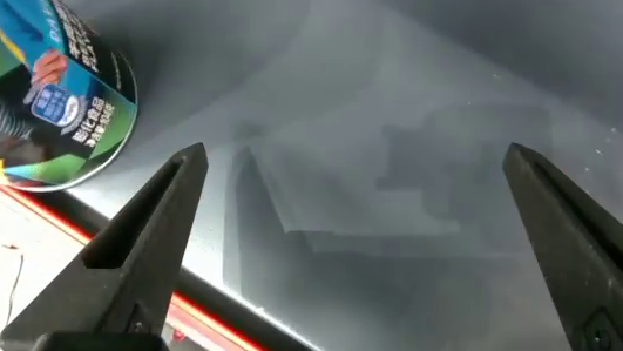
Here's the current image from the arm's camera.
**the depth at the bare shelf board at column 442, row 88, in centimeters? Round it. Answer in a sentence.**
From where the picture was taken, the bare shelf board at column 442, row 88 is about 16 cm away.

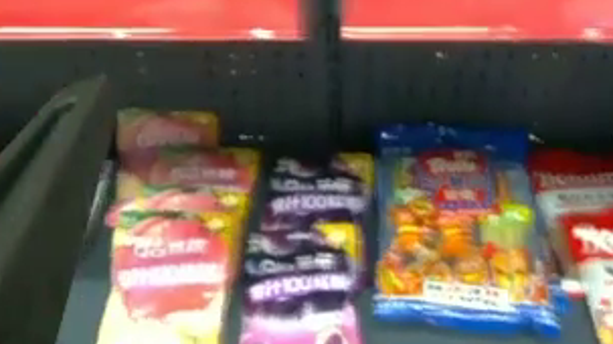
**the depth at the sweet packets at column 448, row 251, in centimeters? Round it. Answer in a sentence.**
From where the picture was taken, the sweet packets at column 448, row 251 is about 61 cm away.

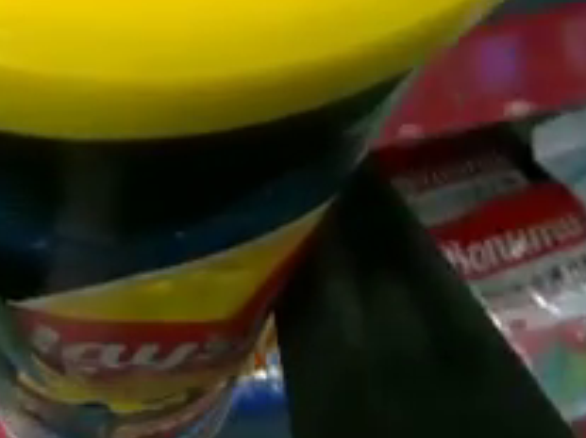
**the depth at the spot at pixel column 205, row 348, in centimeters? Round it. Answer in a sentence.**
From where the picture was taken, the spot at pixel column 205, row 348 is about 10 cm away.

